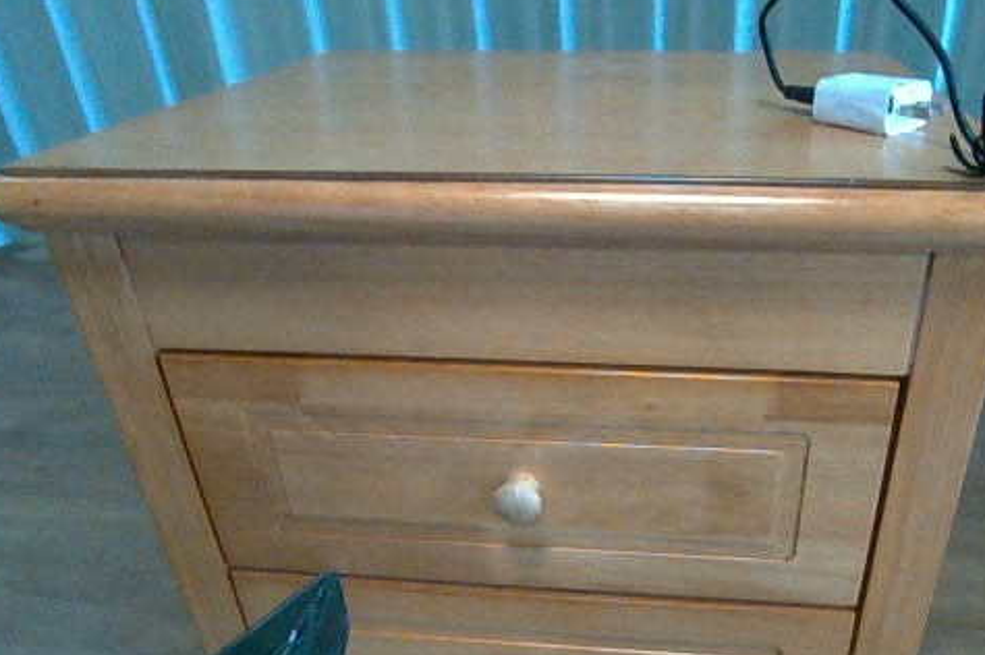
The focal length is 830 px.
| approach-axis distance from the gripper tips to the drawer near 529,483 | 27.5 cm |
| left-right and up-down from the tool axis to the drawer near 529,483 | 4.7 cm left and 17.8 cm down |
